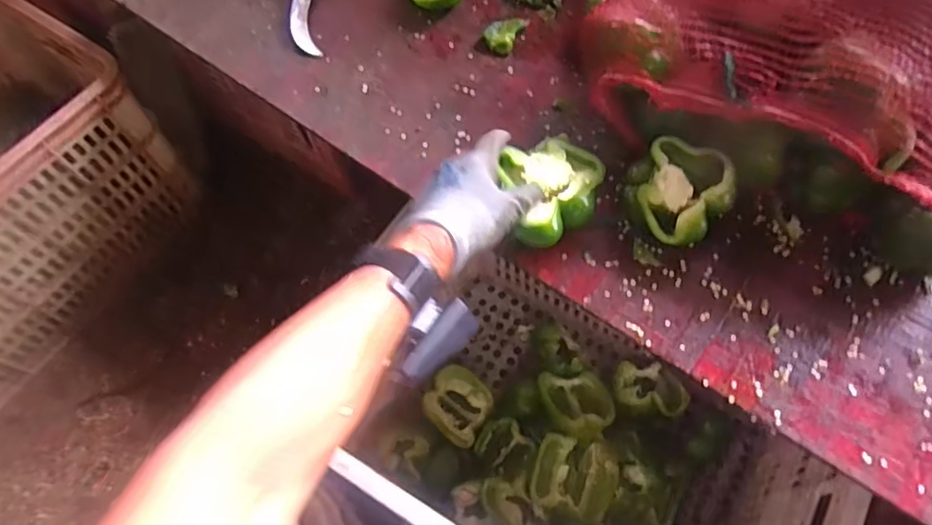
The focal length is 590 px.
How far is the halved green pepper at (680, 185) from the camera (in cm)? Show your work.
Opposite edges: (677, 137), (677, 248)
Actual size ≈ 10.0 cm
Size in the image = 248 - 137 = 111 px
Distance = focal length × actual size / size in the image = 590 × 10.0 / 111 = 53.2 cm
